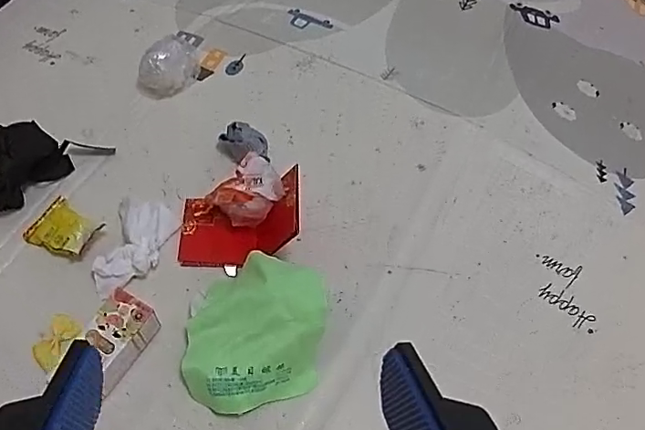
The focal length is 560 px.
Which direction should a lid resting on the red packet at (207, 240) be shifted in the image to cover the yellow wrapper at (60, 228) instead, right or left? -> Left.
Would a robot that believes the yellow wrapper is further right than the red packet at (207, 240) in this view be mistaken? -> Yes.
